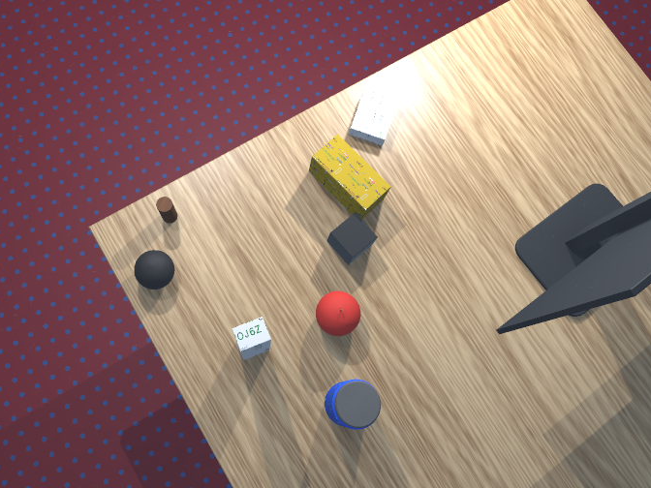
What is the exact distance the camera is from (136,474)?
5.052 ft

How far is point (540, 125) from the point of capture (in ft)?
3.972

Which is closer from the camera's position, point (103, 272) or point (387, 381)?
point (387, 381)

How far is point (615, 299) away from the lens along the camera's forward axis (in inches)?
25.37

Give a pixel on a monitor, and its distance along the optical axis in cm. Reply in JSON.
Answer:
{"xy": [626, 257], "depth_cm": 78.2}

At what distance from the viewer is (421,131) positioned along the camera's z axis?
118.3cm

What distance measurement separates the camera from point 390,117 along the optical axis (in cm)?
115.3

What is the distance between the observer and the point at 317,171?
1107 mm

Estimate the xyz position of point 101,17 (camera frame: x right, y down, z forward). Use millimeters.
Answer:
(-672, -678, 1837)

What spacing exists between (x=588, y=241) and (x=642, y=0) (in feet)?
4.417

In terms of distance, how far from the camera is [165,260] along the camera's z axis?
1.015 m

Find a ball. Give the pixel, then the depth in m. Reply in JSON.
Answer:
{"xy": [154, 269], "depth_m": 1.002}

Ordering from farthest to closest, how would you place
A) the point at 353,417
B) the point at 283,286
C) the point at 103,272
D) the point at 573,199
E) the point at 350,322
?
the point at 103,272 → the point at 573,199 → the point at 283,286 → the point at 350,322 → the point at 353,417

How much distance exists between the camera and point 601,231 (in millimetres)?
1040

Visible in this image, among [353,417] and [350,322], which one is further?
[350,322]

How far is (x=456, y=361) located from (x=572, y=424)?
0.216m

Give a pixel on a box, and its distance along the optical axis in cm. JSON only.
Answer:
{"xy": [348, 177], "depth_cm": 106.8}

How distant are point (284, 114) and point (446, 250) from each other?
0.859m

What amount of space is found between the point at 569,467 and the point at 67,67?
162.9 cm

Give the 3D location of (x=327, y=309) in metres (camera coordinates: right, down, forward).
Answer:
(0.003, 0.106, 1.017)

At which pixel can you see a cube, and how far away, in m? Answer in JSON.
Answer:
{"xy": [352, 238], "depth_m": 1.058}
